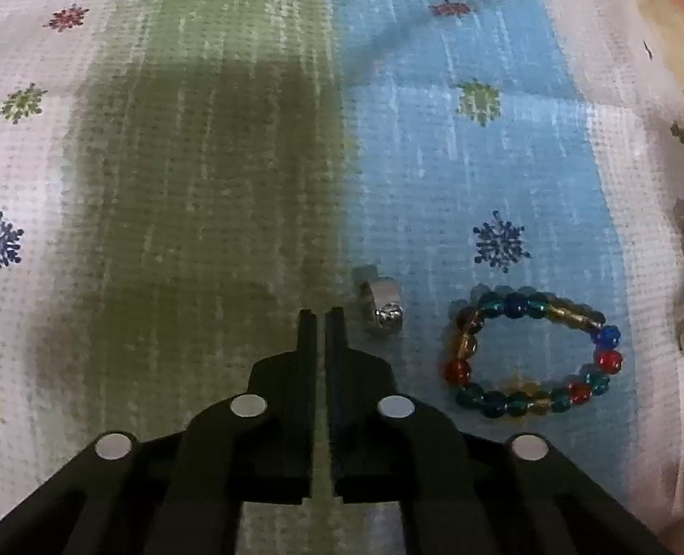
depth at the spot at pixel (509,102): 16.1 cm
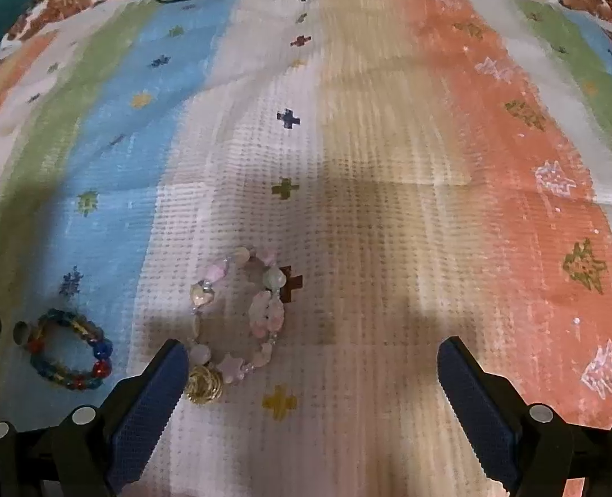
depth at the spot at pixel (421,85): 23.9 cm
